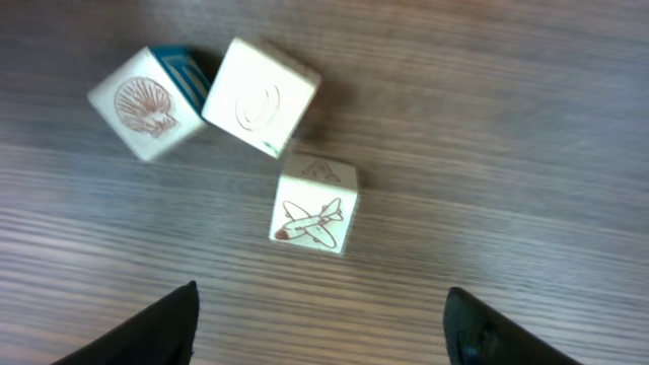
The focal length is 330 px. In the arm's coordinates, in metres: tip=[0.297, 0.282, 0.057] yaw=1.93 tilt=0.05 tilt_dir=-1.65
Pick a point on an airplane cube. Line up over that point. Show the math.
Airplane cube: pixel (316, 198)
Where the gripper would land: (325, 233)
Error right in the image ≈ -0.004 m
Error up in the image ≈ 0.015 m
Image right, in the arm's axes = (cos(yaw), sin(yaw)) = (cos(1.93), sin(1.93)) = (-0.352, 0.936)
Image up, in the arm's axes = (-sin(yaw), cos(yaw)) = (-0.936, -0.352)
Move = error right · image right + error up · image up = -0.004 · (-0.352, 0.936) + 0.015 · (-0.936, -0.352) = (-0.013, -0.009) m
New position = tip + move = (0.297, 0.282) + (-0.013, -0.009) = (0.284, 0.273) m
Length of the move = √((-0.013)² + (-0.009)²) = 0.016 m
Lined up to begin with (within 0.02 m)? 0.016 < 0.02, so yes
